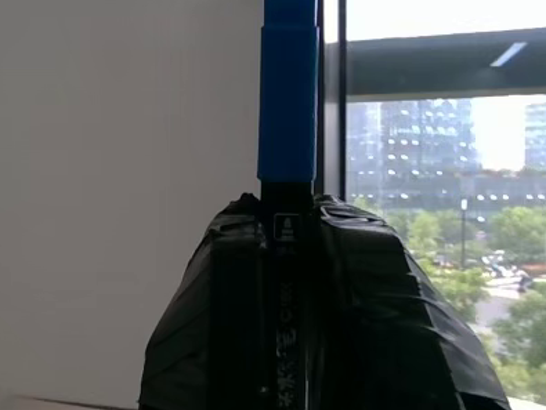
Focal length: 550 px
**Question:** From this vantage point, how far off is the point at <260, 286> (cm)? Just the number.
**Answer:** 6.8

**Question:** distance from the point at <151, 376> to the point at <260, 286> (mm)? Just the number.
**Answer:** 16

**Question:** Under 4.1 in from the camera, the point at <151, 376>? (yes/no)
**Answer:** Yes.

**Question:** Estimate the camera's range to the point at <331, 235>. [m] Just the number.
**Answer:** 0.081

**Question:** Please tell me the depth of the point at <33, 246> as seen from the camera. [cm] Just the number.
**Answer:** 75.1

